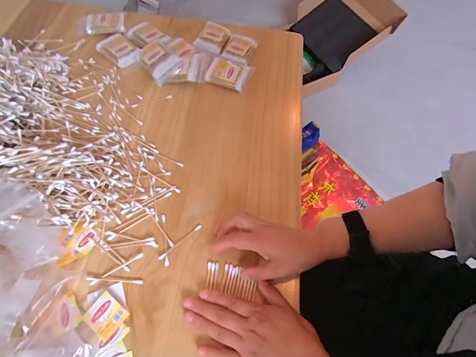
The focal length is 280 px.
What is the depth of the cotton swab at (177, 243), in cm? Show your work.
Edge pixels: (158, 259), (201, 224)
Actual size ≈ 7.7 cm
Size in the image = √((201 - 158)² + (259 - 224)²) = 55 px
Depth = focal length × actual size / size in the image = 280 × 7.7 / 55 = 39.2 cm
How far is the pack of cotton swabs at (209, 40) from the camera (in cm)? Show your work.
Edge pixels: (220, 24), (204, 50)
Actual size ≈ 6.2 cm
Size in the image = √((220 - 204)² + (50 - 24)²) = 31 px
Depth = focal length × actual size / size in the image = 280 × 6.2 / 31 = 56.0 cm
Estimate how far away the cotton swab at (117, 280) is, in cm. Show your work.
Edge pixels: (86, 279), (143, 280)
Actual size ≈ 7.3 cm
Size in the image = √((143 - 86)² + (280 - 279)²) = 57 px
Depth = focal length × actual size / size in the image = 280 × 7.3 / 57 = 35.9 cm
